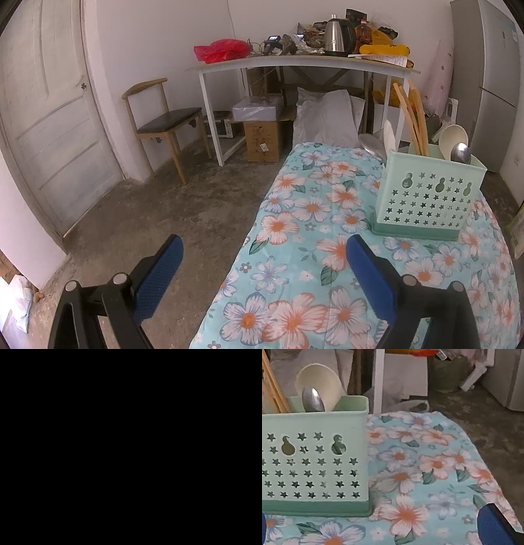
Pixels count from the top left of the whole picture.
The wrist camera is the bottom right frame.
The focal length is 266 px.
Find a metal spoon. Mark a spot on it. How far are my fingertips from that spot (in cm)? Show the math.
Where the fingertips would meet: pixel (375, 510), depth: about 12.9 cm
Metal spoon: pixel (313, 400), depth: about 26.9 cm
Forward = object depth - fingertip depth = 26.9 - 12.9 = 14.0 cm
Right of the fingertips: about -6.3 cm
Down from the fingertips: about -7.4 cm
Total distance = sqrt(forward^2 + right^2 + down^2) = sqrt(14.0^2 + (-6.3)^2 + (-7.4)^2) = 17.0 cm
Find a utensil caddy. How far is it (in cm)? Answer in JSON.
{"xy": [295, 464], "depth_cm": 29.7}
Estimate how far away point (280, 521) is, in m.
0.31
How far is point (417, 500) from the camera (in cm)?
35.3
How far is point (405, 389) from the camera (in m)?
1.73
